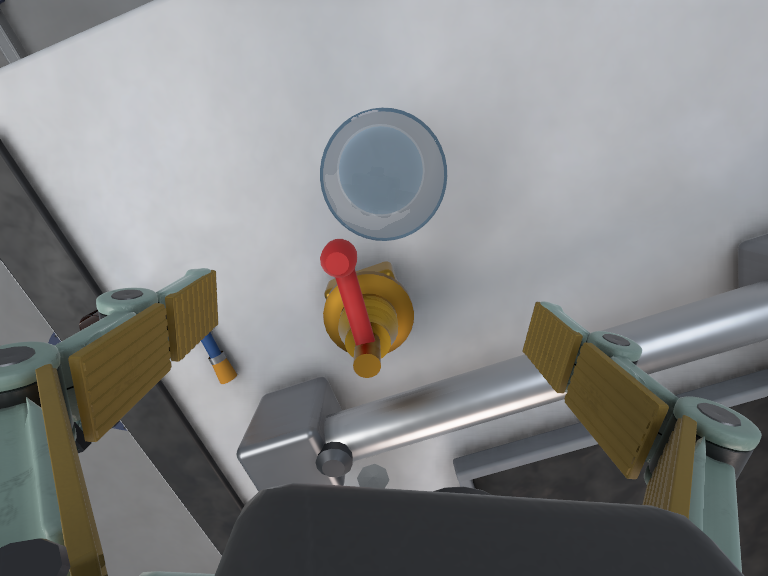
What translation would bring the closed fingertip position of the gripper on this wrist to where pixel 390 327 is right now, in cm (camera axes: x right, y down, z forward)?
(1.1, 3.0, 19.0)

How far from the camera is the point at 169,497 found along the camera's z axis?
70.36 inches

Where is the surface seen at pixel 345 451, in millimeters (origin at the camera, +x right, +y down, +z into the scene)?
(-47, 200, 442)

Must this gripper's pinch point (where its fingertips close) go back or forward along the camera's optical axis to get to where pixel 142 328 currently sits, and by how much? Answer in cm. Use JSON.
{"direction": "back", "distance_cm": 7.1}

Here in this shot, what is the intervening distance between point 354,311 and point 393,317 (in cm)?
7.5

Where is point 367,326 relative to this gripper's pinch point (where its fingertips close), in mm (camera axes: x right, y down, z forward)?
(-12, 23, 141)

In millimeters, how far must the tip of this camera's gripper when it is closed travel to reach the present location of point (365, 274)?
214

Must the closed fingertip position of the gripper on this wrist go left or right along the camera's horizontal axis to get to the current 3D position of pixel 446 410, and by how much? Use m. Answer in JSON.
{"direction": "right", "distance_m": 0.080}

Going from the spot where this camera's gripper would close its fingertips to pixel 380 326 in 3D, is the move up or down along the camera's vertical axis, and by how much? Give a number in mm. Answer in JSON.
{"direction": "down", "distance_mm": 26}

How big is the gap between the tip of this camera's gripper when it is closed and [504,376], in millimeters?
296

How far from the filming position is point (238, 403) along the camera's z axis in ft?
1.849

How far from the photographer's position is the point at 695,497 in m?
0.083

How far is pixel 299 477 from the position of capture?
455 millimetres

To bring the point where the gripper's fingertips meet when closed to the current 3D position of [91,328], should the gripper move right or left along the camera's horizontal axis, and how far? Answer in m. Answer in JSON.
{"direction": "left", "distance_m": 0.099}

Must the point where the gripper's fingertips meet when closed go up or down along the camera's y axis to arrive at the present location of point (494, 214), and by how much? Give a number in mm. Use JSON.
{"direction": "up", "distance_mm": 110}

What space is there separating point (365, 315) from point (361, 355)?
3.8 centimetres

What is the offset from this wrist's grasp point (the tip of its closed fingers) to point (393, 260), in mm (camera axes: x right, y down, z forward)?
(17, -51, 286)

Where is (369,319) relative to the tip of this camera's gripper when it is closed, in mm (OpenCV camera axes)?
(-11, 19, 168)

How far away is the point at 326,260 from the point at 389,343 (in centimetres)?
12.2

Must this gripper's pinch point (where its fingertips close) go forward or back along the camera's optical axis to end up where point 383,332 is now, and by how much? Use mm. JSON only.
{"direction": "forward", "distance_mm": 167}
